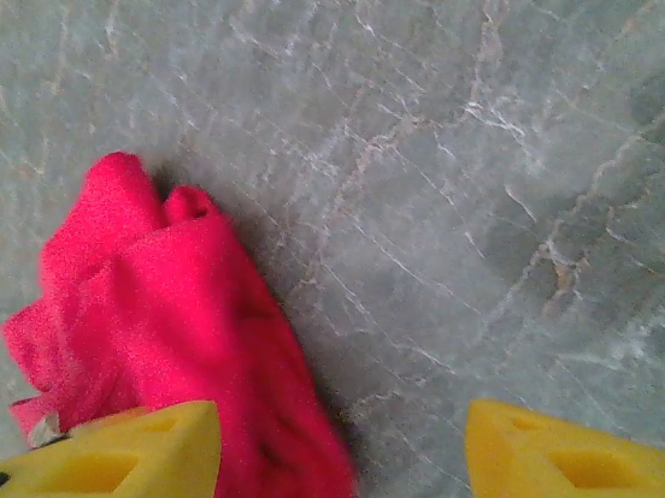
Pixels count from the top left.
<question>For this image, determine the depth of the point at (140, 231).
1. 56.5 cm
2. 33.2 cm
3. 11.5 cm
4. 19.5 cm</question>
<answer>4. 19.5 cm</answer>
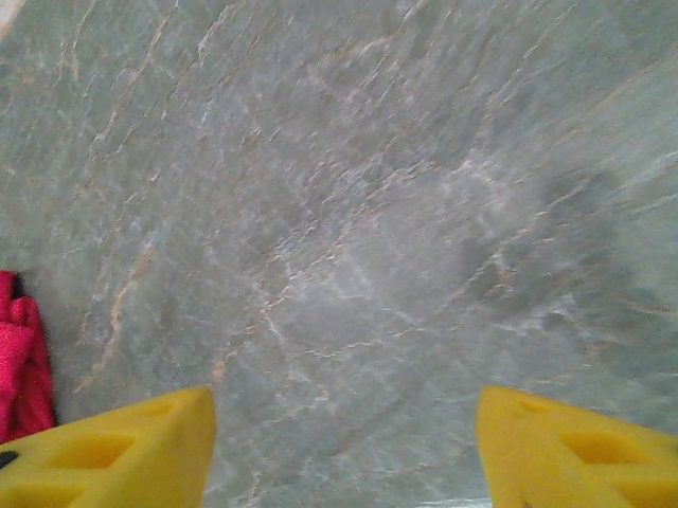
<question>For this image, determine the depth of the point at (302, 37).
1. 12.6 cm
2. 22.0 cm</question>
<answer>2. 22.0 cm</answer>
